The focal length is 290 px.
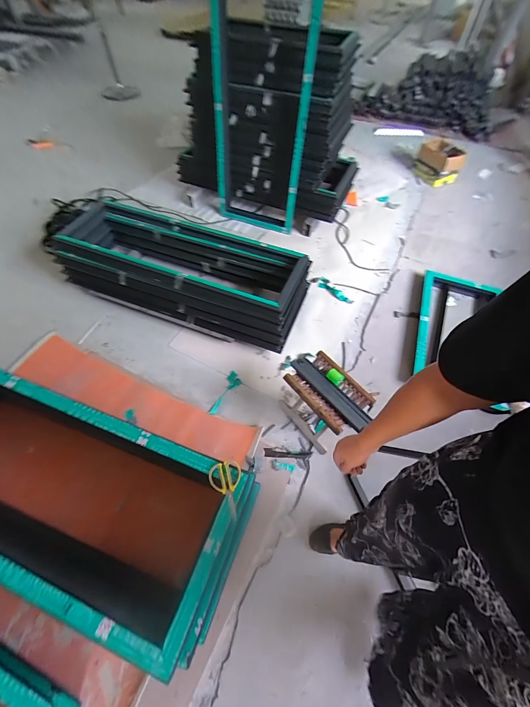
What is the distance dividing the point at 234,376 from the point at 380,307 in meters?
1.037

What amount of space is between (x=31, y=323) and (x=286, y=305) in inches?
68.57

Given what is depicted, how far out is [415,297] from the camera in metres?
1.863

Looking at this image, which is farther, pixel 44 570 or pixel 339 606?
pixel 339 606

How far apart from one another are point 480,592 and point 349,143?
9.240 feet

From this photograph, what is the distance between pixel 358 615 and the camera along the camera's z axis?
1.106 m

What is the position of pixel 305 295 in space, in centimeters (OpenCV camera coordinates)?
(25.1, -36.1, 182.1)

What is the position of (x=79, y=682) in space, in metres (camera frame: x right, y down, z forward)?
(-0.578, 1.023, 0.905)

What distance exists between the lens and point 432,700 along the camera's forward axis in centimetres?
44.6

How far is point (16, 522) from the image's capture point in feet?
3.605

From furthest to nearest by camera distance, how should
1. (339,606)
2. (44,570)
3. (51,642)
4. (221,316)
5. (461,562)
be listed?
(221,316)
(339,606)
(51,642)
(44,570)
(461,562)

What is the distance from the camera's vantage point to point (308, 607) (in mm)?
1149

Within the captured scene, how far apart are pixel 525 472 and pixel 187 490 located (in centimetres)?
112.8

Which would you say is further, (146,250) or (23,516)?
(146,250)

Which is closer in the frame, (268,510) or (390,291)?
(268,510)

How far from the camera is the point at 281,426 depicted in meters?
1.430

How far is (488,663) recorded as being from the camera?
0.388 m

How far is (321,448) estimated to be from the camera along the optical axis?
136.1cm

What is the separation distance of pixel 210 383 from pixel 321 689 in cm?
121.3

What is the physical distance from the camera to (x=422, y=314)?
68.12 inches

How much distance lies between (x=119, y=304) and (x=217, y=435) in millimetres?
1064

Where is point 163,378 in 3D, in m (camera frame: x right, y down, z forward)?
(-0.552, 0.135, 1.581)

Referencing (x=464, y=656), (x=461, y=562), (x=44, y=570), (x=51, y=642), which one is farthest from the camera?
(x=51, y=642)
